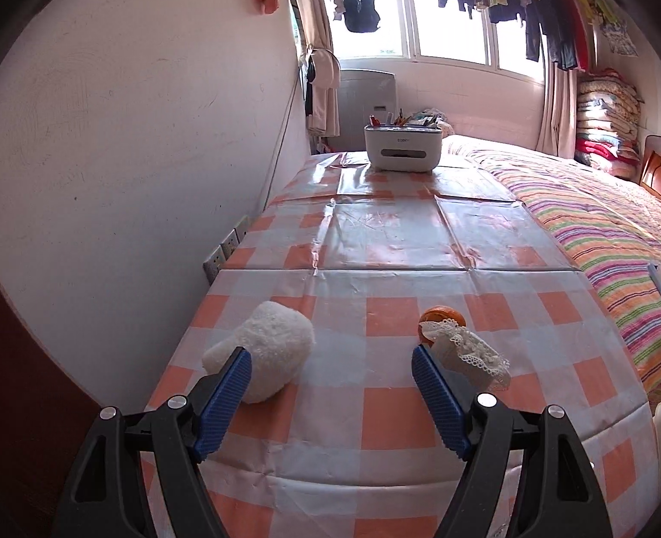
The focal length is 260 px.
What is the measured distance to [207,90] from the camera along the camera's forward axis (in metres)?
0.52

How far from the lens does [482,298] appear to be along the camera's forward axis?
0.27 m

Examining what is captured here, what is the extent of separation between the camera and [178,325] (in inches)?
19.37

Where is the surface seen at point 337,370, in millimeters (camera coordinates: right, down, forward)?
(6, 89, 221)

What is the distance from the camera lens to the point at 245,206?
776 millimetres

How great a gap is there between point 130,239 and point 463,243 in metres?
0.56

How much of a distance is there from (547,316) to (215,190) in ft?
2.39

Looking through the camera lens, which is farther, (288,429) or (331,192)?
(331,192)

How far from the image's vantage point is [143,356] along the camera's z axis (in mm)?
384

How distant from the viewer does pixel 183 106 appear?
0.45 meters

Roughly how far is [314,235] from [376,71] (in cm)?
179.8

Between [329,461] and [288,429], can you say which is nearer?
[329,461]

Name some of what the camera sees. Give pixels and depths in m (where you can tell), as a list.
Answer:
- white organiser box (403,148): 0.588 m
- worktop (392,249): 0.363 m
- orange peel (441,315)
- lacy white wrapper (469,355): 0.154 m

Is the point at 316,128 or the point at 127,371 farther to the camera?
the point at 316,128

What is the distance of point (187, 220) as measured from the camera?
524 mm

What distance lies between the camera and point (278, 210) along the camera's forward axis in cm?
51.2

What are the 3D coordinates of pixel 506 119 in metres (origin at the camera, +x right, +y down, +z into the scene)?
(1.723, -1.495, 1.863)

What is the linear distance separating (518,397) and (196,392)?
23.9 cm
